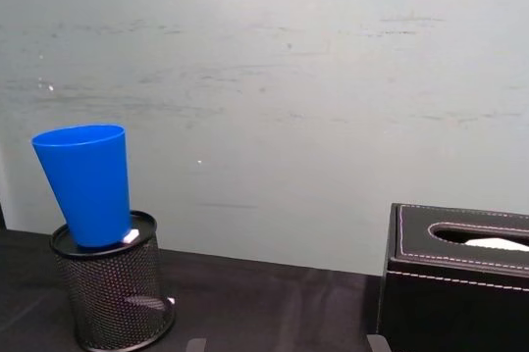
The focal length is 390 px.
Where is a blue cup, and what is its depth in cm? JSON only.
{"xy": [82, 157], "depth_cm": 25.1}
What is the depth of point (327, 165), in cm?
71.3
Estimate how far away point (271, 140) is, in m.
0.722
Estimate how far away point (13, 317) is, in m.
0.374
